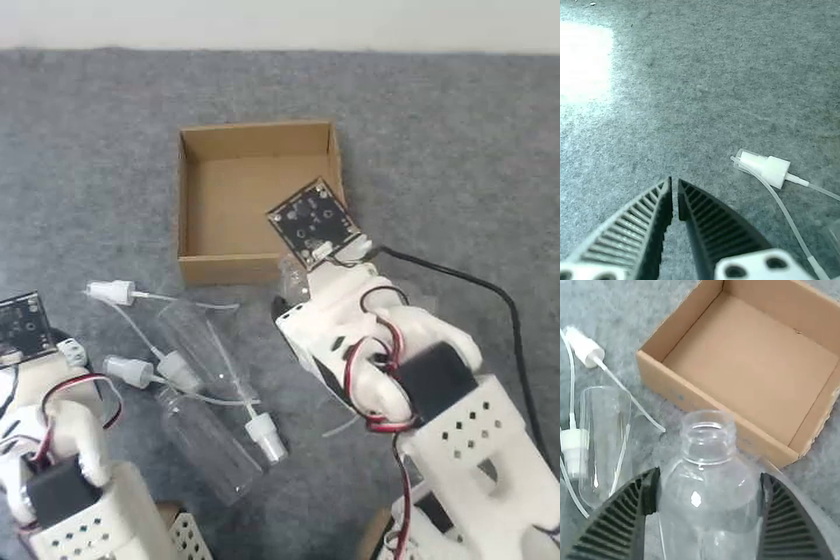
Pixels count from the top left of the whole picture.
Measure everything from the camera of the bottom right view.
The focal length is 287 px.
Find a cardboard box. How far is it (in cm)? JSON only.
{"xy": [764, 362], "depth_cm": 31.5}
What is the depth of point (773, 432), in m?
0.284
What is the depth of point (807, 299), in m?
0.282
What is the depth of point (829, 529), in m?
0.252
